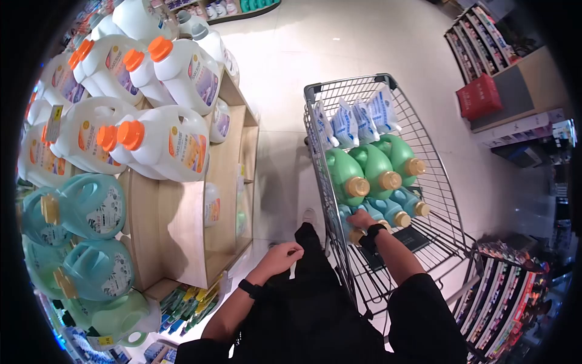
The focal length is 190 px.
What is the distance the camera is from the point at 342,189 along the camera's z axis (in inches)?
23.08

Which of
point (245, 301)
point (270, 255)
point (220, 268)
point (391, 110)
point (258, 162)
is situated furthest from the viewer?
point (258, 162)

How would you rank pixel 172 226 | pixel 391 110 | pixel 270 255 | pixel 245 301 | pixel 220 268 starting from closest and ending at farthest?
pixel 245 301 < pixel 270 255 < pixel 172 226 < pixel 391 110 < pixel 220 268

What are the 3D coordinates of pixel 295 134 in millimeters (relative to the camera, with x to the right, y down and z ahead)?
(-39, -406, 1332)

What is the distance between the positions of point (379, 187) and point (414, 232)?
29.6 cm

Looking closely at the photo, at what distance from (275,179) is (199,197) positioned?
823mm

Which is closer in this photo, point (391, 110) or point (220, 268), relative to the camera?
point (391, 110)

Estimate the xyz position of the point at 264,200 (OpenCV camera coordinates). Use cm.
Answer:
(-25.7, 8.2, 133.9)

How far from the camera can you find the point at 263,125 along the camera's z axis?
1318mm

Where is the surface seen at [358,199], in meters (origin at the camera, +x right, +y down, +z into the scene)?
(0.188, 0.034, 0.587)

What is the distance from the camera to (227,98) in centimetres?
78.6

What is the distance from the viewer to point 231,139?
2.908 ft

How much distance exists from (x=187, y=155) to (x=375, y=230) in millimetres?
542

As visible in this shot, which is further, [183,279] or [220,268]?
[220,268]

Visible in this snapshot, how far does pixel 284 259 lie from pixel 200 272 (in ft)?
1.08

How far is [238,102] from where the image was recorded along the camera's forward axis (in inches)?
32.53

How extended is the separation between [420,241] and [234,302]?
2.232 feet

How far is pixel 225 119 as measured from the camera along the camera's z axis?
2.567 ft

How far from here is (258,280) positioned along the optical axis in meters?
0.38

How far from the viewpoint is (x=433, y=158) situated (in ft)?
1.78

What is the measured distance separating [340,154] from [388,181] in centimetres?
17.9

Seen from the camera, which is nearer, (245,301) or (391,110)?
(245,301)

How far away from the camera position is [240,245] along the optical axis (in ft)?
3.36
